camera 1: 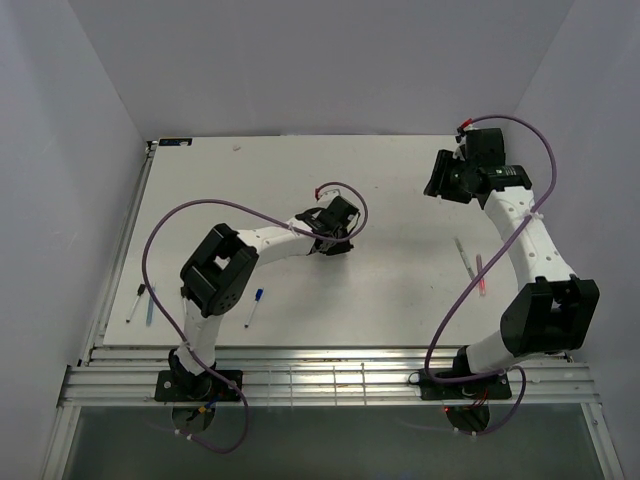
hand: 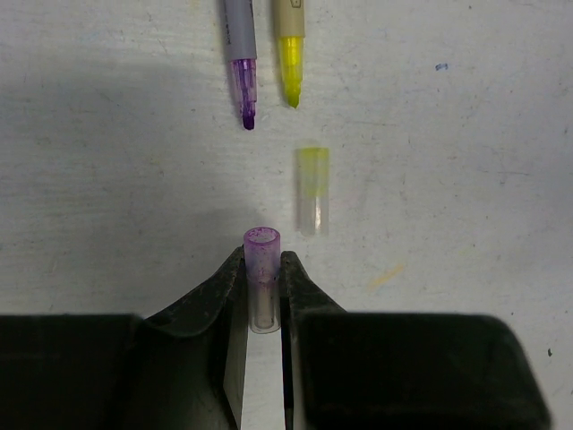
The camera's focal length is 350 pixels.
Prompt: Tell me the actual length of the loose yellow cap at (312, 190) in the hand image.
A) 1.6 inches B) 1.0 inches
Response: A) 1.6 inches

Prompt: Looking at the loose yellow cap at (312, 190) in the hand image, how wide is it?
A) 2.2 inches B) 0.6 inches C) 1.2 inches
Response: B) 0.6 inches

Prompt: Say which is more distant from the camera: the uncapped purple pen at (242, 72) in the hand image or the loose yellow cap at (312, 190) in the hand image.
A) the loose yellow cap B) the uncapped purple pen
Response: A) the loose yellow cap

